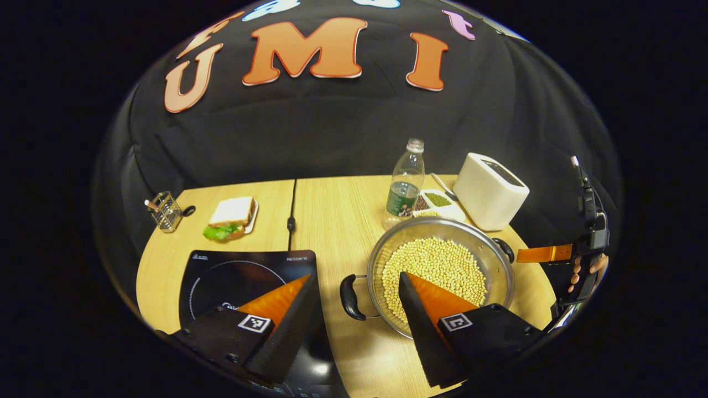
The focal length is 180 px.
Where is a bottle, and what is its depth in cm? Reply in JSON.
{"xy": [409, 170], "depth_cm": 29.5}
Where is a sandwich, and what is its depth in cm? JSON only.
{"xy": [232, 216], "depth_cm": 33.3}
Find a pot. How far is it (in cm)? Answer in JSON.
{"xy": [493, 253], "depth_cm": 25.3}
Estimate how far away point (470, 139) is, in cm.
55.9
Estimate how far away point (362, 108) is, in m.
0.453
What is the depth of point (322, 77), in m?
0.367
